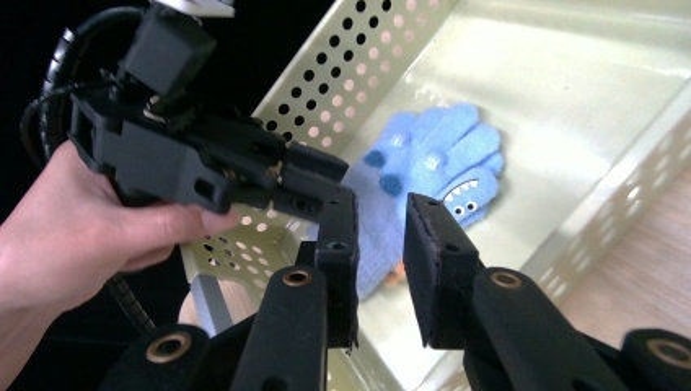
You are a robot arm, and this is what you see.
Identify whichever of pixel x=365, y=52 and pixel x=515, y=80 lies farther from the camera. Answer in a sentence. Between pixel x=365, y=52 and pixel x=515, y=80, the object deeper in the scene is pixel x=365, y=52.
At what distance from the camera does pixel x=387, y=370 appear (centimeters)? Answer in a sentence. The camera is separated from pixel x=387, y=370 by 20.4 cm.
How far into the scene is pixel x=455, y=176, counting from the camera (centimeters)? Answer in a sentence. From where the picture was taken, pixel x=455, y=176 is about 20.6 cm away.
